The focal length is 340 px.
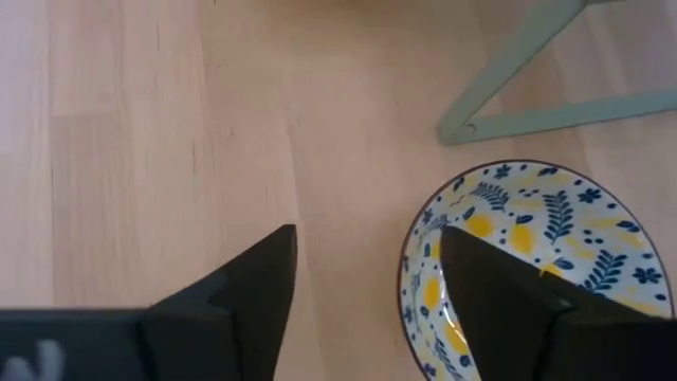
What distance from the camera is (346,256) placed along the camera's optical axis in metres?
0.202

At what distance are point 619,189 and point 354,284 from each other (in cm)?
17.9

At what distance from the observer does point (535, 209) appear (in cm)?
17.7

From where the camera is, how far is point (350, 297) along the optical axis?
196 mm

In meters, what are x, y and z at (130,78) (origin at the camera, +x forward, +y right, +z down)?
(0.217, -0.132, -0.072)

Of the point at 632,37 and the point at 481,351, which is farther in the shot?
the point at 632,37

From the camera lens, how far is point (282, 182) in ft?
0.684

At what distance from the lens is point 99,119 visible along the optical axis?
21.0 cm

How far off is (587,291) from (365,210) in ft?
0.483

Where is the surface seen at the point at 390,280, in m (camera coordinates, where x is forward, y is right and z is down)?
(0.200, 0.031, 0.053)

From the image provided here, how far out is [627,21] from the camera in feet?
0.788

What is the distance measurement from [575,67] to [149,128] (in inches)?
11.21

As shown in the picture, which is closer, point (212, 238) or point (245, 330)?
point (245, 330)

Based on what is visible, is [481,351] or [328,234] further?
[328,234]

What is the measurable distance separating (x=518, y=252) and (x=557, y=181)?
4.9cm

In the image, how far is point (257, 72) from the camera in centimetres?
22.3

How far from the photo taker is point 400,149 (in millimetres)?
217

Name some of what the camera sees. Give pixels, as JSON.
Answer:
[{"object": "floral bowl", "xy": [540, 264]}]
